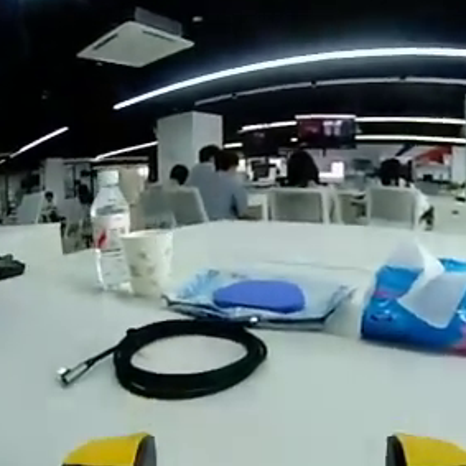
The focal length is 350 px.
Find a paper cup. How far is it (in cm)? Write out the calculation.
Pixel: (150, 249)
Endpoints: (127, 263), (170, 263)
Size in pixels = 170 - 127 = 43 px
Actual size ≈ 5.8 cm
Distance = focal length · actual size / size in pixels = 350 · 5.8 / 43 = 47.2 cm
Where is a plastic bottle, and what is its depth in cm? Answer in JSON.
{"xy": [109, 213], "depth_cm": 46.8}
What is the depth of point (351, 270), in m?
0.57
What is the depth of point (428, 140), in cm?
492.1
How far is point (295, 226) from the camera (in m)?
1.20
